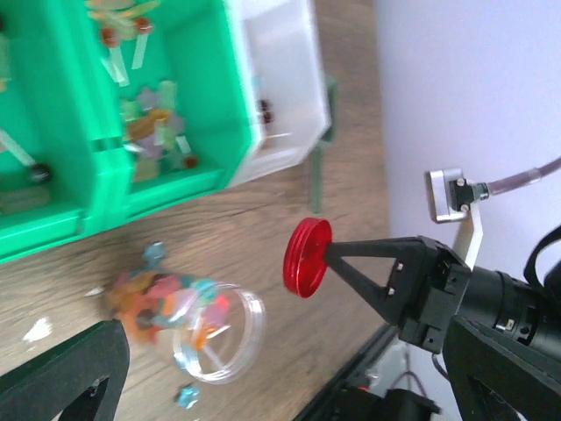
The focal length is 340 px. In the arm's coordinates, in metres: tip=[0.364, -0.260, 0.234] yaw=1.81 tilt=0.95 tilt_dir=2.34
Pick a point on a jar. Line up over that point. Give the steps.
Jar: at (203, 324)
Going straight down, the gripper lands at: (38, 263)
Error right in the picture ≈ 0.079 m
Error up in the picture ≈ -0.045 m
Picture right, in the arm's axes = (cos(yaw), sin(yaw)) = (cos(1.81), sin(1.81)) = (-0.237, 0.972)
Picture up, in the arm's axes = (-sin(yaw), cos(yaw)) = (-0.972, -0.237)
Move = error right · picture right + error up · picture up = 0.079 · (-0.237, 0.972) + (-0.045) · (-0.972, -0.237) = (0.025, 0.087) m
Target = tip + move = (0.364, -0.260) + (0.025, 0.087) = (0.389, -0.173) m
Distance to move = √(0.025² + 0.087²) = 0.091 m
Lined up to begin with (within 0.02 m)? 0.091 ≥ 0.02, so no
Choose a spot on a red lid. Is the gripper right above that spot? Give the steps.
Red lid: at (304, 267)
Going straight down, the gripper lands at: (38, 263)
Error right in the picture ≈ 0.143 m
Error up in the picture ≈ -0.008 m
Picture right, in the arm's axes = (cos(yaw), sin(yaw)) = (cos(1.81), sin(1.81)) = (-0.237, 0.972)
Picture up, in the arm's axes = (-sin(yaw), cos(yaw)) = (-0.972, -0.237)
Move = error right · picture right + error up · picture up = 0.143 · (-0.237, 0.972) + (-0.008) · (-0.972, -0.237) = (-0.026, 0.141) m
Target = tip + move = (0.364, -0.260) + (-0.026, 0.141) = (0.338, -0.119) m
Distance to move = √((-0.026)² + 0.141²) = 0.143 m
Lined up (within 0.02 m)? 0.143 ≥ 0.02, so no
